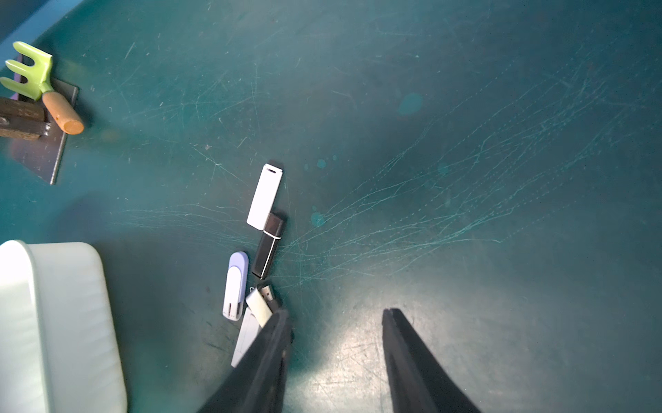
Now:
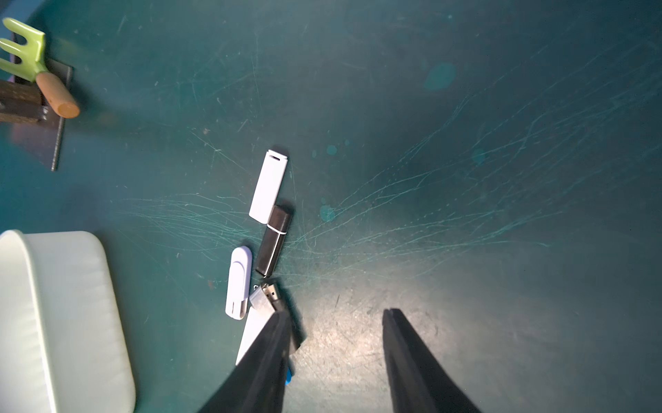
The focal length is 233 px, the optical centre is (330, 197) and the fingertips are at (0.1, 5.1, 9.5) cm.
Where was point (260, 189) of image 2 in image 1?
[257, 199]
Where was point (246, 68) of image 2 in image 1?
[245, 92]
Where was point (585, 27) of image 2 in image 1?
[518, 68]
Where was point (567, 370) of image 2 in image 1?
[519, 348]
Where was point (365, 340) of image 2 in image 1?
[352, 333]
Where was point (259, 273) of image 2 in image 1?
[255, 275]
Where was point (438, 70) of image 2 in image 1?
[408, 99]
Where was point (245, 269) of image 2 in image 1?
[242, 273]
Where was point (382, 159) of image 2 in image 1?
[364, 171]
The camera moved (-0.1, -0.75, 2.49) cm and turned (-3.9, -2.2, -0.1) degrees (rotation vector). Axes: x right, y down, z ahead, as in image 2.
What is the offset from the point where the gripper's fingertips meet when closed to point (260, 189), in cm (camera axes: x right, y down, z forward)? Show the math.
Match in image 1: (257, 199)
Lens distortion: small
Corrected for the turn = (257, 199) rotated by (3.9, 2.2, 0.1) degrees = (267, 183)
Parallax in x = 267 - 260 = 7 px, too small to triangulate
Estimated depth ≈ 20.1 cm
Right of the camera = (x - centre x) · depth / focal length = (260 - 330) · 20.1 / 233 = -6.0 cm
Down from the camera = (y - centre y) · depth / focal length = (189 - 197) · 20.1 / 233 = -0.7 cm
Offset = (right, down, depth) - fingertips = (-6.0, -0.7, 20.1) - (0.1, 5.1, 9.5) = (-6.1, -5.8, 10.6) cm
If I closed now, would that point be between the fingertips? no
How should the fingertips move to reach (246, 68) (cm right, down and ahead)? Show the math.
Match in image 1: (245, 92)
Lens distortion: small
Corrected for the turn = (245, 92) rotated by (3.9, 2.2, 0.1) degrees = (253, 74)
Parallax in x = 253 - 246 = 7 px, too small to triangulate
Estimated depth ≈ 21.5 cm
Right of the camera ≈ -7.8 cm
Down from the camera ≈ -11.1 cm
Offset = (right, down, depth) - fingertips = (-7.8, -11.1, 21.5) - (0.1, 5.1, 9.5) = (-7.9, -16.2, 12.0) cm
If I closed now, would that point be between the fingertips? no
